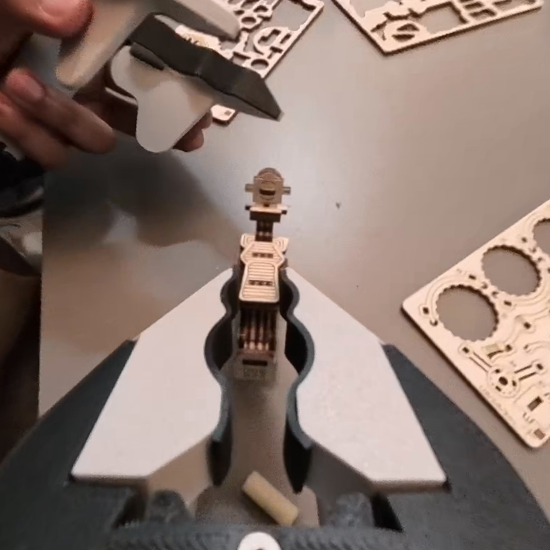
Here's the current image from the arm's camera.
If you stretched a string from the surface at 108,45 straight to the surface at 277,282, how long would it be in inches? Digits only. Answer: 4.4
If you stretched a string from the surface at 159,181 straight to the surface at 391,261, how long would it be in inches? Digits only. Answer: 6.1
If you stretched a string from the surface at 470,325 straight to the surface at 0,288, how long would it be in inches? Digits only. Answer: 9.8
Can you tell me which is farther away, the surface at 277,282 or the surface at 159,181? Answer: surface at 159,181
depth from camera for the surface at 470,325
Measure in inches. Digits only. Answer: 8.0
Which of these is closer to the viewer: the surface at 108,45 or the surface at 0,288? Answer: surface at 108,45
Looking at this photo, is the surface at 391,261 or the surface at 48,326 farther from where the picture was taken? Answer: surface at 391,261
